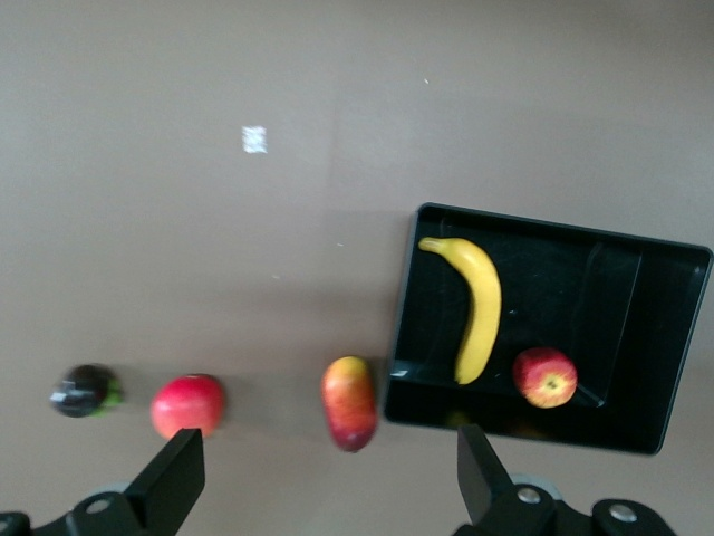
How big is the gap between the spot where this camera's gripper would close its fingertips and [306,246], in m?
0.390

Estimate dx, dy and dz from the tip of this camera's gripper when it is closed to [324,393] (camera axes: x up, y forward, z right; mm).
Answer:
(-88, 374, -35)

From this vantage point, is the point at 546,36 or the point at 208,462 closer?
the point at 546,36

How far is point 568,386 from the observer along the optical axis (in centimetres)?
50.6

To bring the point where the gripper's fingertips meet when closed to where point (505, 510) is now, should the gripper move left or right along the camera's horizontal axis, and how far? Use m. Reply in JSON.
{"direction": "right", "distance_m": 0.044}

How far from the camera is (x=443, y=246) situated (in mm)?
510

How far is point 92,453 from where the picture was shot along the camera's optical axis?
57.9 centimetres

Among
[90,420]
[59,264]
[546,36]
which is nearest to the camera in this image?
[546,36]

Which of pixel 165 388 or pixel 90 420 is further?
pixel 90 420

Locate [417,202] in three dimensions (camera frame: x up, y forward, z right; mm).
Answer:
(86, 533, 71)

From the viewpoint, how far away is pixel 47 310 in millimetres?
545

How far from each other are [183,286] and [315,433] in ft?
0.851

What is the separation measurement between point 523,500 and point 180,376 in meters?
0.543

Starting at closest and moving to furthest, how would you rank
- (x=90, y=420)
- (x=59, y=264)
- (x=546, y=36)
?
(x=546, y=36) < (x=59, y=264) < (x=90, y=420)

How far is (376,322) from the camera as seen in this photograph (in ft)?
1.828

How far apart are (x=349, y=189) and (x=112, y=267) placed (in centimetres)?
31.3

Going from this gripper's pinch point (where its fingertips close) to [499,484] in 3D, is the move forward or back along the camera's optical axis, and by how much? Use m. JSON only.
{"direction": "back", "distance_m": 0.050}

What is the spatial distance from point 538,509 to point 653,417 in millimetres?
508

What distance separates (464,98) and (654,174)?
256mm

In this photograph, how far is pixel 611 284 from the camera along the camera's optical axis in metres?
0.554

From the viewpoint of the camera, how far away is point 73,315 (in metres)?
0.547

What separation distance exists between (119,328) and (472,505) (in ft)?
1.780

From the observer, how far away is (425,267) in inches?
21.48

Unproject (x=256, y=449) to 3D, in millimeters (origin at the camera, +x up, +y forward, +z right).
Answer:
(-239, 582, -141)

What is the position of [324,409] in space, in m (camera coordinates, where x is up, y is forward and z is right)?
(-0.181, 0.574, -0.048)

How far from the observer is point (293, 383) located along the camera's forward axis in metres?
0.568
